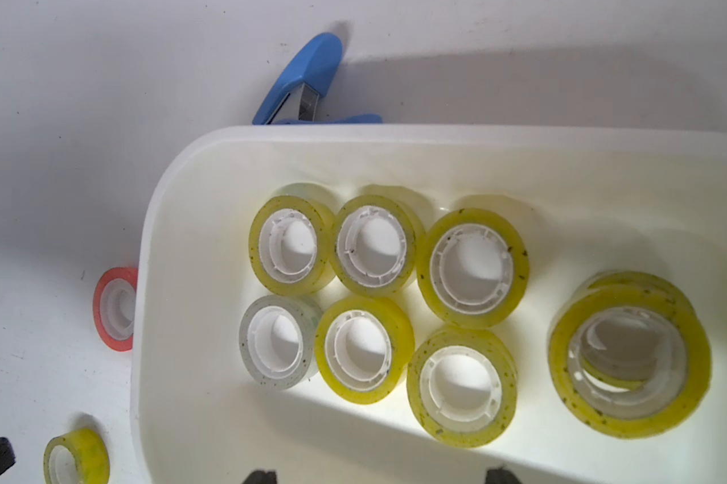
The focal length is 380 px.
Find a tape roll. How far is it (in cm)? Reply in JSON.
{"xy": [461, 377], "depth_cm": 18.7}
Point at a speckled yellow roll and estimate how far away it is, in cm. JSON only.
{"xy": [366, 330], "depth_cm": 20.2}
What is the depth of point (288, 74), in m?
0.193
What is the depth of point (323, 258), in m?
0.193
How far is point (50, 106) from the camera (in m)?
0.295
